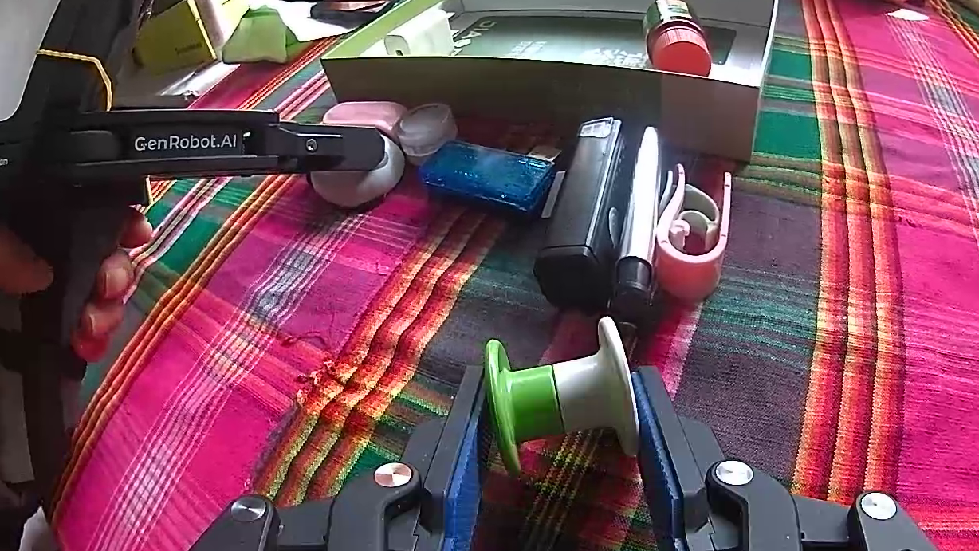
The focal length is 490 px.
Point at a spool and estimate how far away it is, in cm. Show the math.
Pixel: (583, 393)
Edge pixels: (491, 408), (631, 384)
Span in the image = √((631 − 491)² + (408 − 384)²) = 142 px
Real span ≈ 3.0 cm
Distance from the camera = focal length × real span / span in the image = 490 × 3.0 / 142 = 10.4 cm
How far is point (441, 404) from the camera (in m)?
0.13
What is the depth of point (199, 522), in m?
0.11
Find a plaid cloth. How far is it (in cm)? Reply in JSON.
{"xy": [938, 318], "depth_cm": 12.3}
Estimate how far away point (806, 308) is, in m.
0.14
